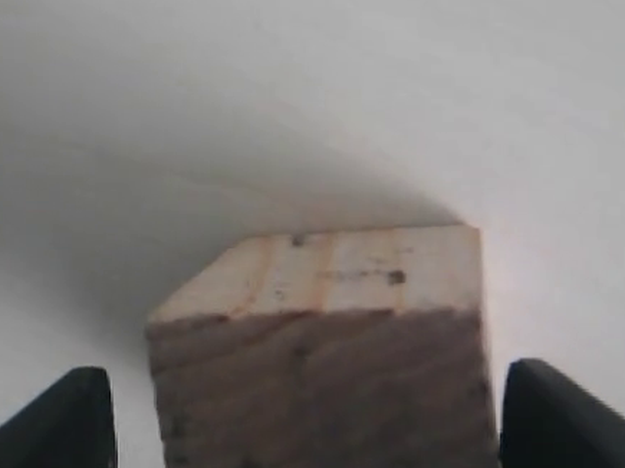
Depth-wise, of point (x=411, y=175) and point (x=492, y=432), the nearer is point (x=492, y=432).
The z-distance from the camera to point (x=66, y=422) is 0.098 metres.
Of the two, point (x=540, y=404) and point (x=154, y=52), the farther is point (x=154, y=52).
The camera is separated from point (x=463, y=264) by 0.115 metres.
Point (x=388, y=348) and point (x=492, y=432) are 0.018 metres apart.
In camera coordinates, point (x=388, y=348) has a depth of 0.097 metres.
